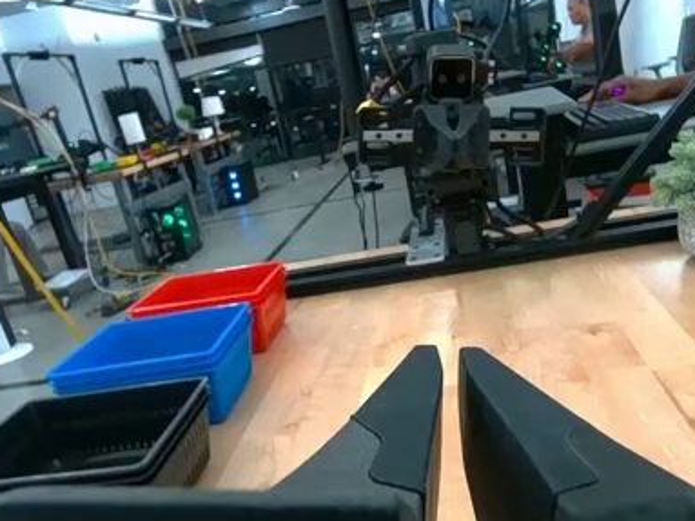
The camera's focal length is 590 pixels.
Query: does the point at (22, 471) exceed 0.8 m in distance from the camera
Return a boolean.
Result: false
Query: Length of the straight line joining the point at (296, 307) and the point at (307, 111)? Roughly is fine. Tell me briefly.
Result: Around 4.38 m, point to point.
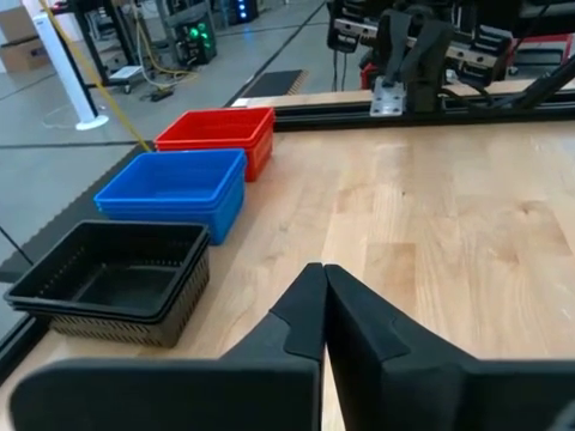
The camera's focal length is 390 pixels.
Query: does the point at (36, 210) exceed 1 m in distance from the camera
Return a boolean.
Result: true
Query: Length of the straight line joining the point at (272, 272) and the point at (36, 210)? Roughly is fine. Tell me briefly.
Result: Around 2.53 m, point to point.
